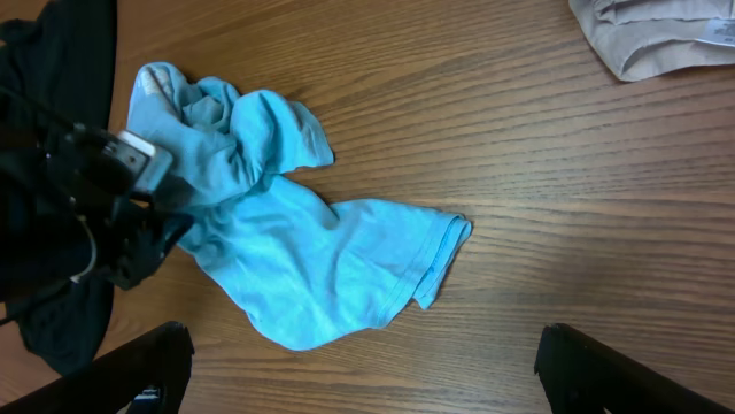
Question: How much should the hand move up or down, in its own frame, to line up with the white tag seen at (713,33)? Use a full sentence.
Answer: The gripper's vertical error to the white tag seen at (713,33), expressed in its own frame, is 7 cm up.

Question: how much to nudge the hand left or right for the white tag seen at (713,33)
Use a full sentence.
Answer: Seen from the wrist camera, the white tag seen at (713,33) is offset from the fingertips by 21 cm to the right.

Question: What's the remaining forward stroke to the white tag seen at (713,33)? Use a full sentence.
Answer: The forward distance from the fingertips along the approach axis to the white tag seen at (713,33) is 17 cm.

